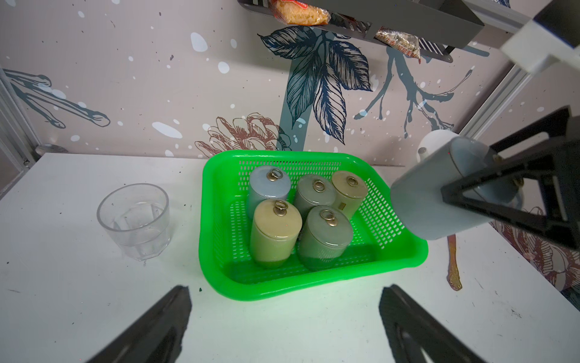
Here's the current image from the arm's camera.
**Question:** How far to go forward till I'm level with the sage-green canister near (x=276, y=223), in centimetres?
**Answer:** 18.0 centimetres

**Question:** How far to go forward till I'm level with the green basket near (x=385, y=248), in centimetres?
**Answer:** 24.1 centimetres

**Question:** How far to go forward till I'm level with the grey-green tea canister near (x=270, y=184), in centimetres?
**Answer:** 25.3 centimetres

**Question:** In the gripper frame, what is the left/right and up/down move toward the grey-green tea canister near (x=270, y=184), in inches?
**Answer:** Left: 1.1 inches / down: 3.3 inches

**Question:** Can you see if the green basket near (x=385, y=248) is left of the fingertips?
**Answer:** No

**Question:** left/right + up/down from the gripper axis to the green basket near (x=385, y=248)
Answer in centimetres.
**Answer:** Right: 19.9 centimetres / down: 21.6 centimetres

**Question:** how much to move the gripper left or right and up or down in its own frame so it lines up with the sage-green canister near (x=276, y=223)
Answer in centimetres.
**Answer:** Left: 1.4 centimetres / down: 10.7 centimetres

